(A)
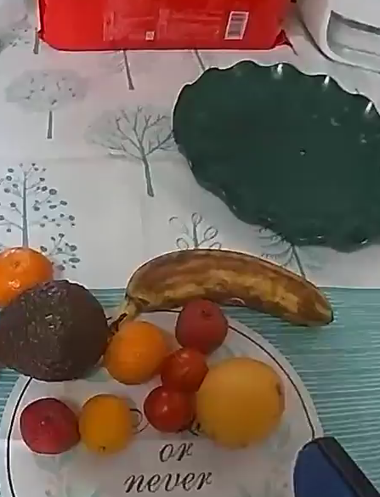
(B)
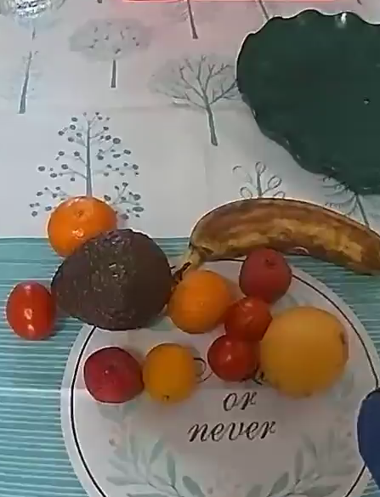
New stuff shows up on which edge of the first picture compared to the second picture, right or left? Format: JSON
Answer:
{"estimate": "right"}
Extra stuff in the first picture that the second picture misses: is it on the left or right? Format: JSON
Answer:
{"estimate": "right"}
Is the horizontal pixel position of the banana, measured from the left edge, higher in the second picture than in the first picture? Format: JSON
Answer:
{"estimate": "yes"}
